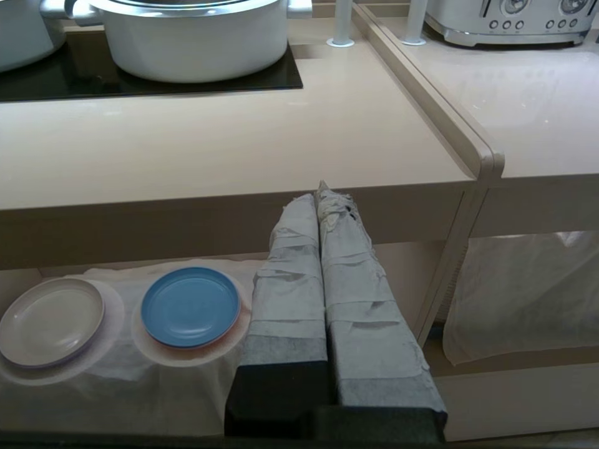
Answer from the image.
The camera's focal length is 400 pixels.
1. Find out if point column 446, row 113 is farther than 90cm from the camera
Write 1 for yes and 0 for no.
0
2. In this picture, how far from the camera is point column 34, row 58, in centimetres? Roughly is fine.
Approximately 67cm.
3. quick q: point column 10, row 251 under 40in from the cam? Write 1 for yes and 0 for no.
1
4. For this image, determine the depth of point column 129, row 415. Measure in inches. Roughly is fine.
Approximately 28in.
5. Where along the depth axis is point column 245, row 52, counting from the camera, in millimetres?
Approximately 614mm.
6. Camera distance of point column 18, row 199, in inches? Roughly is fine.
Approximately 16in.
